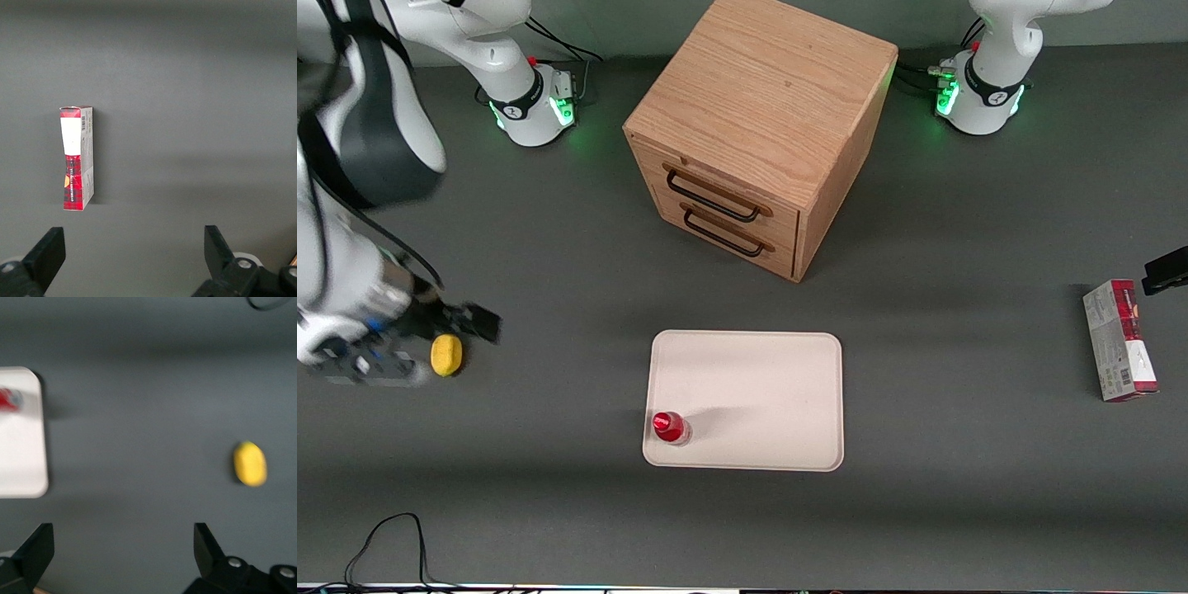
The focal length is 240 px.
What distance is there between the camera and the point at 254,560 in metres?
0.556

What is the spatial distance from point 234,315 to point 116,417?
1.022 feet

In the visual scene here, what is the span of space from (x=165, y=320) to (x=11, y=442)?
1.337ft

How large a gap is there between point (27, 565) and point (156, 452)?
41.1cm

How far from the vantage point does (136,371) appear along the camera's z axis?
0.486 meters

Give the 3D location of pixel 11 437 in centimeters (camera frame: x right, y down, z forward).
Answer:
(-29.3, -1.8, 49.0)

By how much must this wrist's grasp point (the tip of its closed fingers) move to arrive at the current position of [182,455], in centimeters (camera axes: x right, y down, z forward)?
(9.1, -3.2, 36.0)

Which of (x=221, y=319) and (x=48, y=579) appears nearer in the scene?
(x=221, y=319)

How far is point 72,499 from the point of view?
0.515 metres

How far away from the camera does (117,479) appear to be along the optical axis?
1.686 ft

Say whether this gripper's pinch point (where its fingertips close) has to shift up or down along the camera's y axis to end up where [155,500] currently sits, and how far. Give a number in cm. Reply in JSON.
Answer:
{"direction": "down", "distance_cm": 6.7}

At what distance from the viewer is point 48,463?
19.75 inches

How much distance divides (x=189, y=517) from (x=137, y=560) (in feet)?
0.512

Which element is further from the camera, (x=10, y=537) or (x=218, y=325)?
(x=10, y=537)

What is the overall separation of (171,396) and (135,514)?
26.6 centimetres

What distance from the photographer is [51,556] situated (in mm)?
134

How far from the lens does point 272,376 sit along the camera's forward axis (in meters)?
0.501

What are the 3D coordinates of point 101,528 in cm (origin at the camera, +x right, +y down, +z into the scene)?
(-10.6, 18.5, 52.7)

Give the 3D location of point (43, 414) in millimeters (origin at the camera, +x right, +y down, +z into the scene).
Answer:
(-220, -64, 488)

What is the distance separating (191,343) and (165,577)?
1.704 ft

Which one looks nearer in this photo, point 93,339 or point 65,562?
point 93,339

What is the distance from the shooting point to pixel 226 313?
0.480m

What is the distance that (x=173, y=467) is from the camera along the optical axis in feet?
1.694

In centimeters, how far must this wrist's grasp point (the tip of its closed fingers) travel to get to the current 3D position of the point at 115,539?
41.4

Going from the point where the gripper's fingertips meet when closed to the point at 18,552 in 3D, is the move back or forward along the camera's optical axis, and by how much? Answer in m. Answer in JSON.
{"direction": "back", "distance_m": 0.048}
